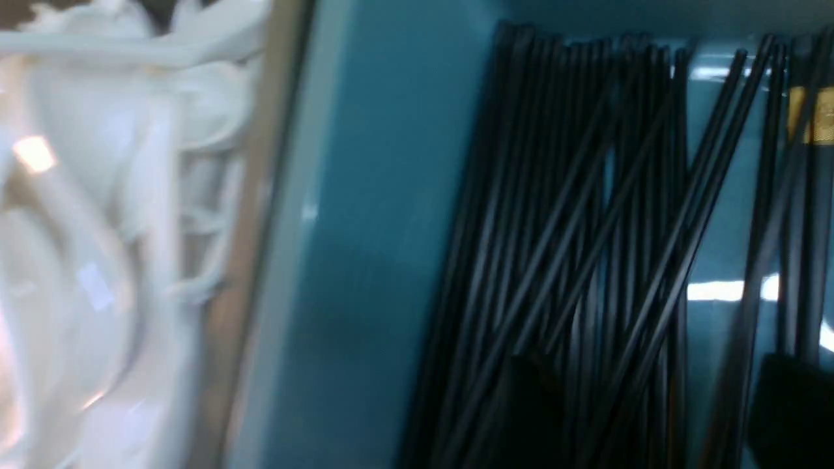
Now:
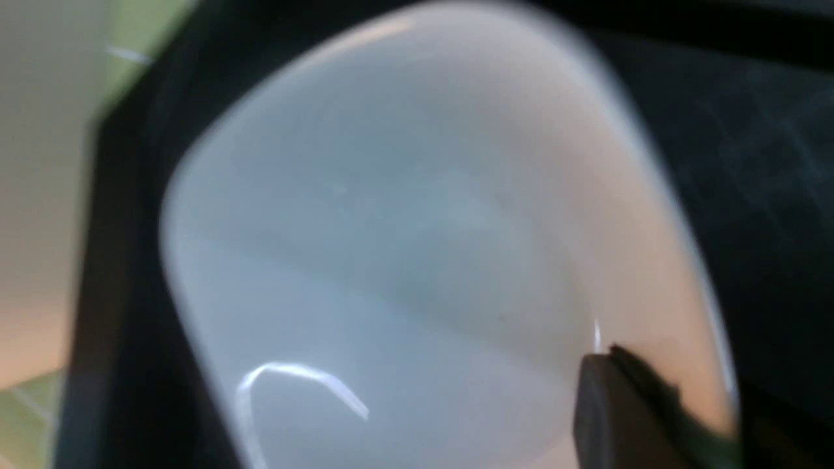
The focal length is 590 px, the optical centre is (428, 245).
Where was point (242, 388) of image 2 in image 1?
out of view
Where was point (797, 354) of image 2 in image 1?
out of view
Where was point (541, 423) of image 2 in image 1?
out of view
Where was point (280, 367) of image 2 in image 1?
out of view
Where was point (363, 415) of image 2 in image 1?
out of view
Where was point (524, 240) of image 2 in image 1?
out of view
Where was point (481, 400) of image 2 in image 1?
out of view
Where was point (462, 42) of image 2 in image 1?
out of view
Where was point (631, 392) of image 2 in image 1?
on the gripper
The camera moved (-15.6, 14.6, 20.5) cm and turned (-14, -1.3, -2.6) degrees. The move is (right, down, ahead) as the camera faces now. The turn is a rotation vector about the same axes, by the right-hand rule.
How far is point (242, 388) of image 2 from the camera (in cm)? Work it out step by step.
Same point in image 1: out of view, so can't triangulate
Estimated depth ≈ 16.6 cm
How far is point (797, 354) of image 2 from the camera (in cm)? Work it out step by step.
Same point in image 1: out of view, so can't triangulate
Estimated depth ≈ 11.7 cm
